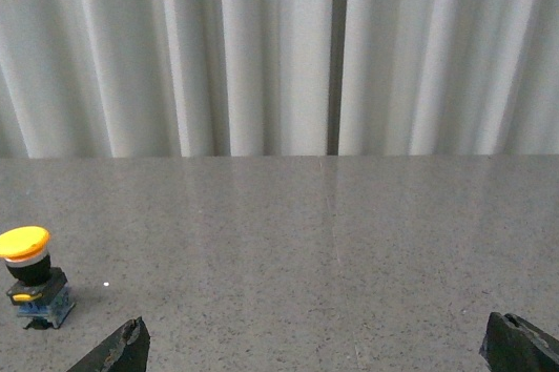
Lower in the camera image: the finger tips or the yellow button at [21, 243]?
the finger tips

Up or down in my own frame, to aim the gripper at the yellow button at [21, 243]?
down

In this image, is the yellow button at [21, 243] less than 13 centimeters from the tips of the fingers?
no

